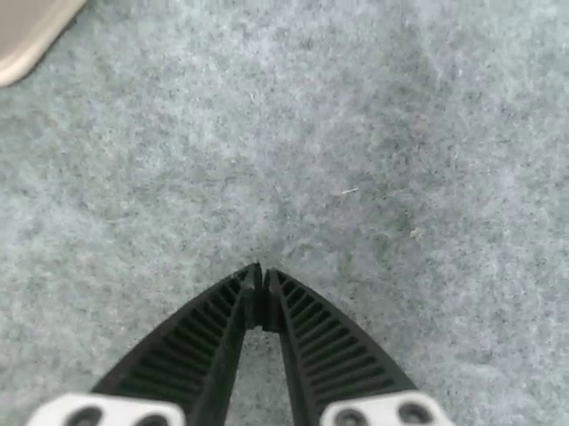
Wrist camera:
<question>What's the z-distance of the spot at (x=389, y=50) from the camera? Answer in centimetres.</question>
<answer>~16.0 cm</answer>
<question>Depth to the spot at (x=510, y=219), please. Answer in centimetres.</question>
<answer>~16.6 cm</answer>
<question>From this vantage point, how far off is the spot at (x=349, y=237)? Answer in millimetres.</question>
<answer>~150 mm</answer>
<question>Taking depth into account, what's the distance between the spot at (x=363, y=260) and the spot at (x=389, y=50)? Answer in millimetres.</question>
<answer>~84 mm</answer>
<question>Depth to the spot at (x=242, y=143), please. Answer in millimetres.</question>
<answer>~146 mm</answer>
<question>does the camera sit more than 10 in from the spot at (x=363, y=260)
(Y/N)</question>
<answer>N</answer>
